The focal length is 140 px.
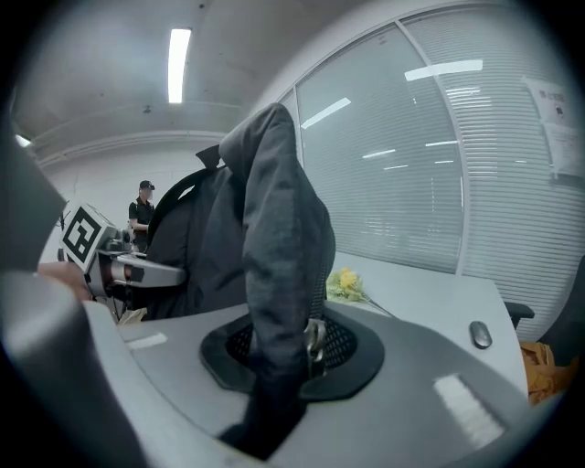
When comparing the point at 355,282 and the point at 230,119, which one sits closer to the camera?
the point at 355,282

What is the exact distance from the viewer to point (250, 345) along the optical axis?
76 mm

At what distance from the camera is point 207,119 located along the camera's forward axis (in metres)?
2.05

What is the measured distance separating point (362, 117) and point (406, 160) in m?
0.40

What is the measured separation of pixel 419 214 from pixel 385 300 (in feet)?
1.60

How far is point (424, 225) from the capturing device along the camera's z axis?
56.3 centimetres

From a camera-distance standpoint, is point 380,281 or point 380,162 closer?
point 380,281

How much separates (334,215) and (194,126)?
3324mm

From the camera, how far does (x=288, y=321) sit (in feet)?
0.23

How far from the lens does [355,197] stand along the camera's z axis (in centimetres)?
86.4

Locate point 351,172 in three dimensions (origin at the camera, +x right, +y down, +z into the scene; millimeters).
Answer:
(371, -390, 846)

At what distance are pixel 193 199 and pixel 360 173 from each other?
2.952 ft

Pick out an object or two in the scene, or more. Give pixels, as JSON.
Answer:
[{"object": "metal buckle", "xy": [314, 340]}]

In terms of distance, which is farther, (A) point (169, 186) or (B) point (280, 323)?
(A) point (169, 186)

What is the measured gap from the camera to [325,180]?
3.356 ft

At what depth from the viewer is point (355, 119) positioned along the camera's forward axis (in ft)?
2.38

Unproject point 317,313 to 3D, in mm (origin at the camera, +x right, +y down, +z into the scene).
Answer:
(14, 55, 83)

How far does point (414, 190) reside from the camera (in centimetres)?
57.6
